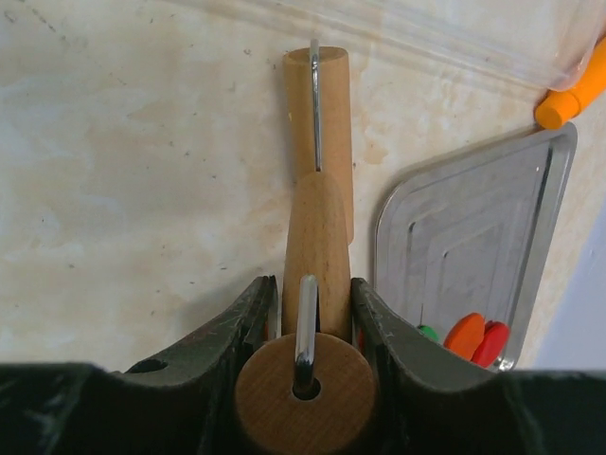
1. Camera distance of the surface at [132, 238], in centimetres? Format: JSON
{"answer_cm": 19.7}
2. Estimate how far from the lens the surface at [364, 322] is. [centimetres] Format: JSON
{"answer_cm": 10.7}
3. Find the depth of the surface at [584, 203]. [centimetres] Format: JSON
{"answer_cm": 48.2}
4. How far off is the surface at [129, 63] from whoever took this picture, in centimetres? Format: JSON
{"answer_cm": 16.8}
